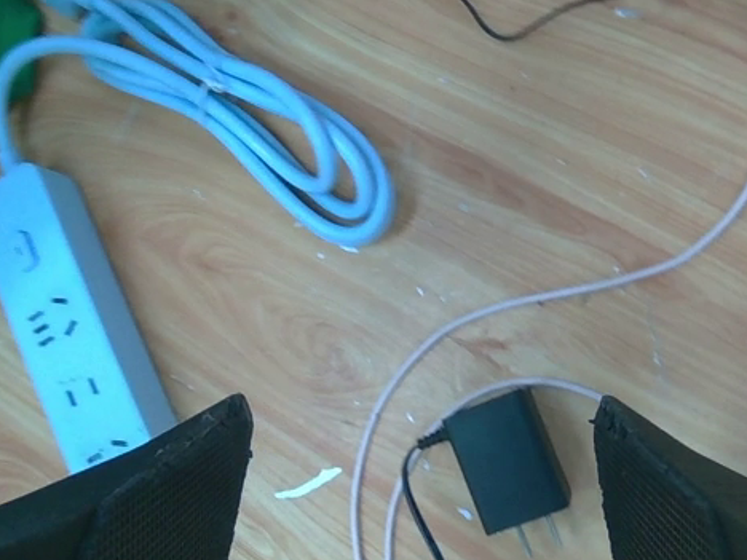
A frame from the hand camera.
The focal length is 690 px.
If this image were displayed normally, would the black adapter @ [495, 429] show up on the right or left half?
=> Right.
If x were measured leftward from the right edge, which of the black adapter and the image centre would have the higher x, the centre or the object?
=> The centre.
